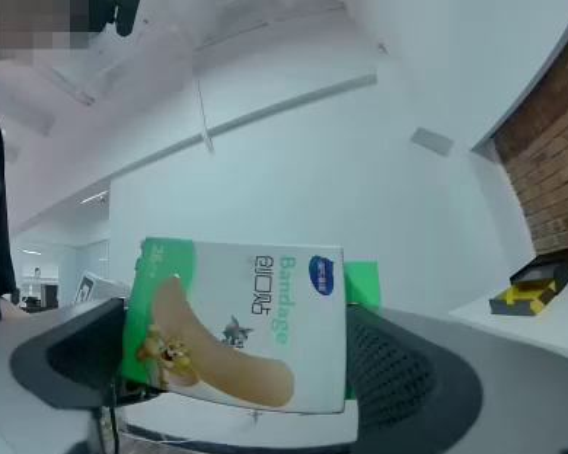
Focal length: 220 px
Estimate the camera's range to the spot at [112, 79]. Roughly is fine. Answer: 1.7 m
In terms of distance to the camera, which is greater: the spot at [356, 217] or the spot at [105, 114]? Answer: The spot at [105, 114]
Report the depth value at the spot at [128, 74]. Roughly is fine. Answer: 1.8 m
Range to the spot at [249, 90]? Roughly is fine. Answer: 1.4 m
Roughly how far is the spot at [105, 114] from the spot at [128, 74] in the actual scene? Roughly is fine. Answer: 0.6 m
